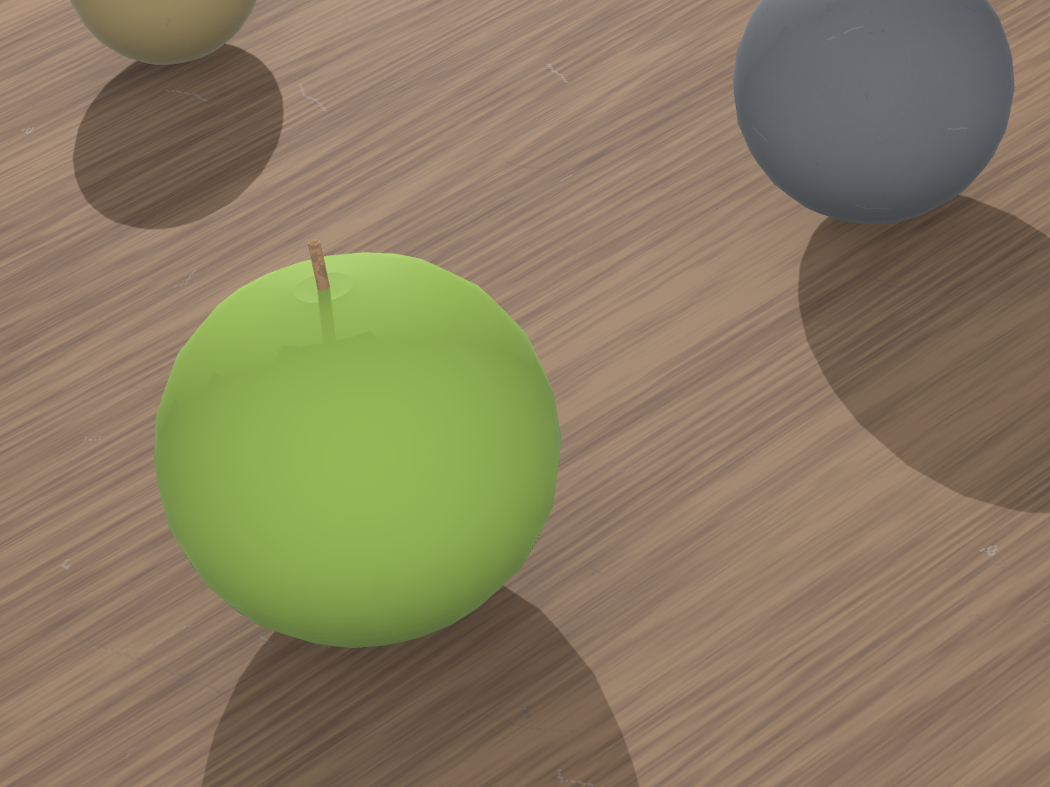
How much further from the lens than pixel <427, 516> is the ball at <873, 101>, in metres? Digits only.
0.12
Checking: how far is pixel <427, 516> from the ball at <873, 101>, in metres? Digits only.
0.18
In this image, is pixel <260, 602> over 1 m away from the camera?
No
